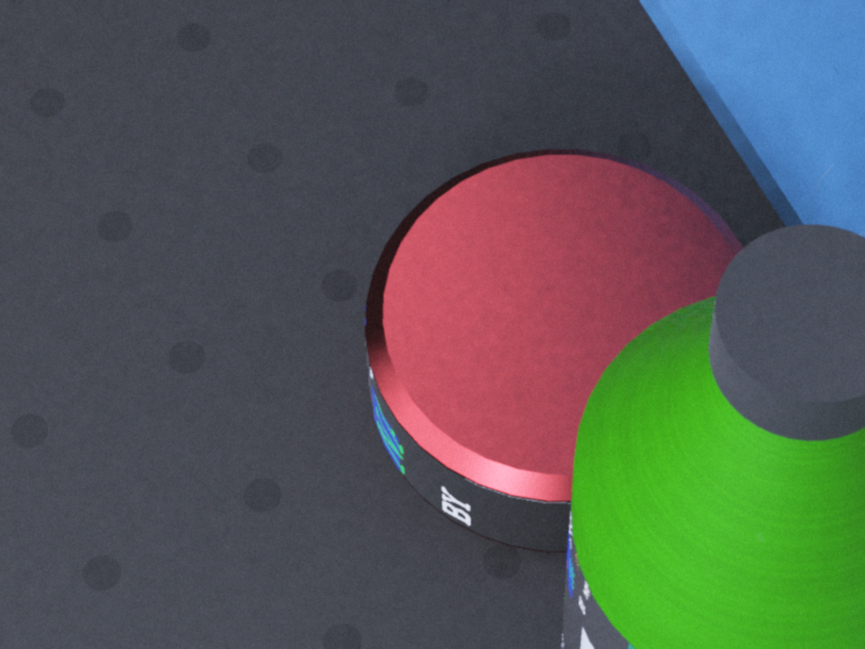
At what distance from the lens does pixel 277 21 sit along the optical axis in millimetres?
642

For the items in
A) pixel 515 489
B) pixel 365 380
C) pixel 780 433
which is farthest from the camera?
pixel 365 380

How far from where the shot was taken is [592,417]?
17.51 inches

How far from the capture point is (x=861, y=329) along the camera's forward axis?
1.289 feet

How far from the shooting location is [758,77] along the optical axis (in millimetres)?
619

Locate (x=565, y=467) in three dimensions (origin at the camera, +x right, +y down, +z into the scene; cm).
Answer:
(2.7, 2.9, 54.6)

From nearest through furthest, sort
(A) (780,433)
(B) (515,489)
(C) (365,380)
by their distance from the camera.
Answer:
(A) (780,433) < (B) (515,489) < (C) (365,380)

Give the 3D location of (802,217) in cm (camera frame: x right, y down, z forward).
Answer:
(8.3, -2.4, 60.1)

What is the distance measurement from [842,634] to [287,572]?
178mm

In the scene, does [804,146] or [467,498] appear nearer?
[467,498]

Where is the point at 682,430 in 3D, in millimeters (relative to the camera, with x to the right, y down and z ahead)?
(39, 17, 418)

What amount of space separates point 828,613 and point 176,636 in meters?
0.188

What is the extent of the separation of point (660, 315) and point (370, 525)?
7.8 centimetres

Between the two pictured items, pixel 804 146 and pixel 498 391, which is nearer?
pixel 498 391

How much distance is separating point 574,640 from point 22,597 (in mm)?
144

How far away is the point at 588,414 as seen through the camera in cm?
44.7

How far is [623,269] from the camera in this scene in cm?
56.8

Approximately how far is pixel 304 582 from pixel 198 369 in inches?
2.26

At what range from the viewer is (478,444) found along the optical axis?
21.61 inches

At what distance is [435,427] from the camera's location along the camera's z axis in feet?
1.808

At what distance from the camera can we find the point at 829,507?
1.350 feet

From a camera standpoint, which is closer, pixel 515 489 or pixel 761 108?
pixel 515 489

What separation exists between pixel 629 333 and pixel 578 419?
0.075ft
